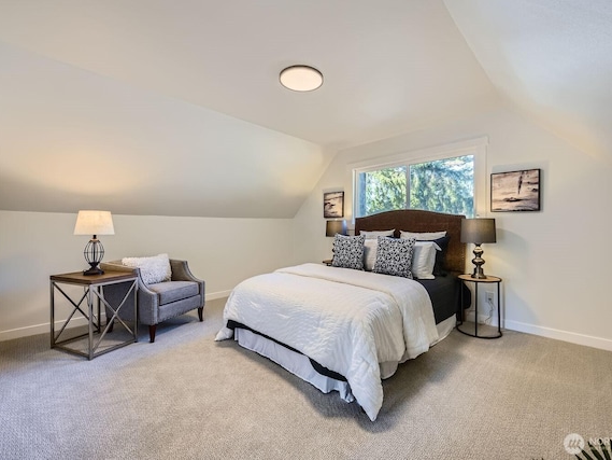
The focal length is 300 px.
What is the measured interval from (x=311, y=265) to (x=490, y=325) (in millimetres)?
2125

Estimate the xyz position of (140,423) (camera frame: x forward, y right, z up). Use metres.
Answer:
(1.83, -0.97, -1.14)

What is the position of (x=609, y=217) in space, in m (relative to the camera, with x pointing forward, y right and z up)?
(2.63, 2.76, 0.12)

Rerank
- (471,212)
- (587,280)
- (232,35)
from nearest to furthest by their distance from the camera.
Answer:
(232,35) → (587,280) → (471,212)

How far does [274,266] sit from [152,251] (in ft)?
6.91

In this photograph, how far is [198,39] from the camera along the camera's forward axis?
220 cm

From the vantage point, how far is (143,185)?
3.66 meters

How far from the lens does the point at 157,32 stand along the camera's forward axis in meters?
2.13

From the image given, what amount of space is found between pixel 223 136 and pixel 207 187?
34.1 inches

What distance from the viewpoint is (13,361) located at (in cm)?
263

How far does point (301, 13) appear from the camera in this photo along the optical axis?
1.95 m

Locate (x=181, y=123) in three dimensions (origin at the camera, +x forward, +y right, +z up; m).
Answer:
(3.21, -1.28, 1.10)

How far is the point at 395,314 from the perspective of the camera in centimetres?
221

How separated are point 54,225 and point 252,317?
252 centimetres

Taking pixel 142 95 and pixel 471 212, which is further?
pixel 471 212

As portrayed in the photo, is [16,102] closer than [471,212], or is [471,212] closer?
[16,102]

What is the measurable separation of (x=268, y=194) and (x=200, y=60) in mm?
2572

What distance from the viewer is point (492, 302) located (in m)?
3.29

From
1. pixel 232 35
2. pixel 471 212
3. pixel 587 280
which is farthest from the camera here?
pixel 471 212

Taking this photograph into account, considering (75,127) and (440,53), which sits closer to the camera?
(440,53)

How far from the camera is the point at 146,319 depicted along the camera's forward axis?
3046 mm

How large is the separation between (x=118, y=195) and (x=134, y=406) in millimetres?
2461

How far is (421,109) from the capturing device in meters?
3.27
